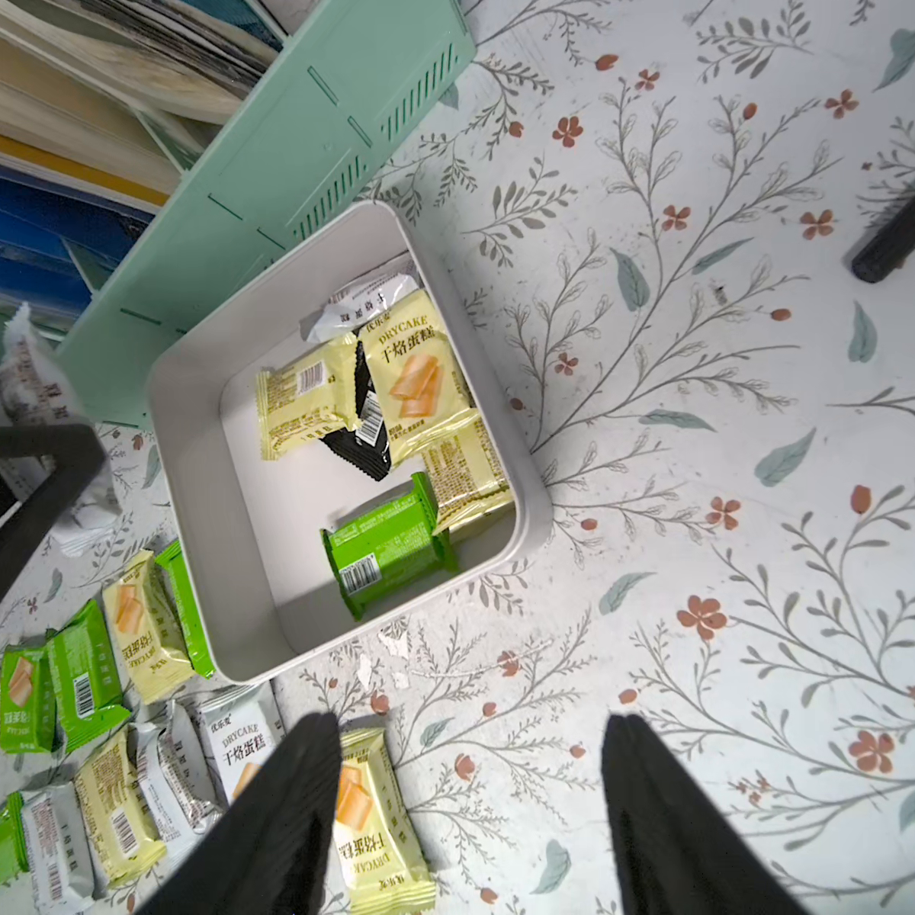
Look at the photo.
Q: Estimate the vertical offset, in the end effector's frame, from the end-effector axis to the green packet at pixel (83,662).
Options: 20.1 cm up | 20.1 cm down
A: 20.1 cm down
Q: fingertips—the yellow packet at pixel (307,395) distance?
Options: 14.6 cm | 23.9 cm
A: 23.9 cm
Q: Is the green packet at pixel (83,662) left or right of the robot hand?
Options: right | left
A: left
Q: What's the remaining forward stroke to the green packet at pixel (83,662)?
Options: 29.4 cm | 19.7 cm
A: 19.7 cm
